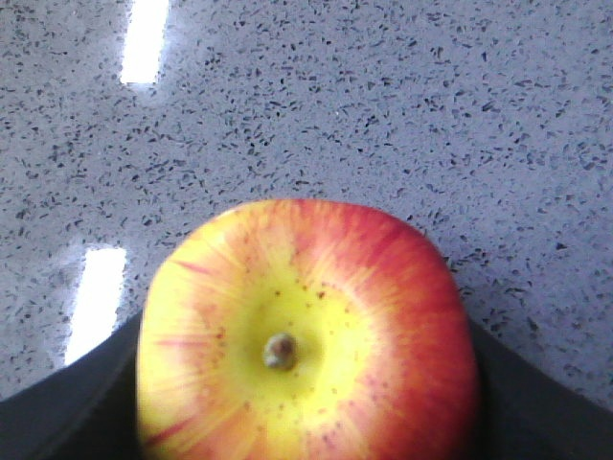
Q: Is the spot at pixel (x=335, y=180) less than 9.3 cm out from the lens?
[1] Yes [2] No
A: [2]
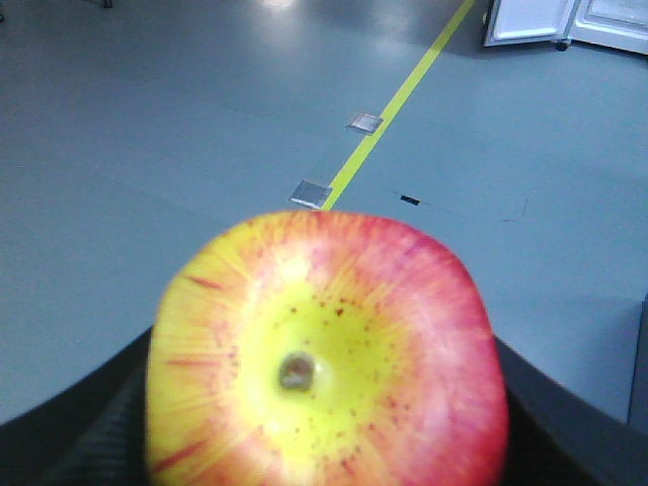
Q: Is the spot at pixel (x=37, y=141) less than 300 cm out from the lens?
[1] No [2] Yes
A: [2]
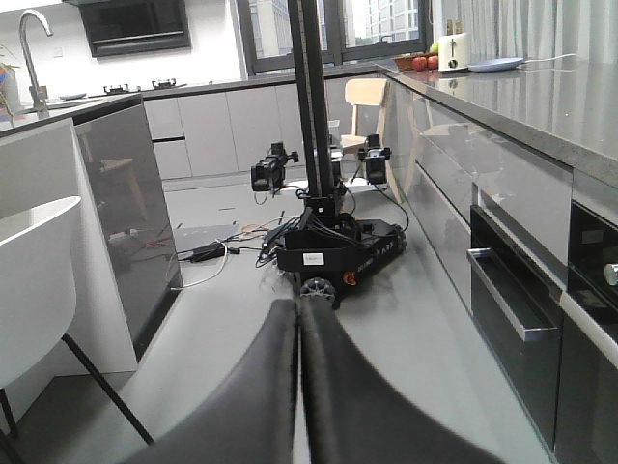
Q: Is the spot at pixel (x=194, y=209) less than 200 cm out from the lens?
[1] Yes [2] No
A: [2]
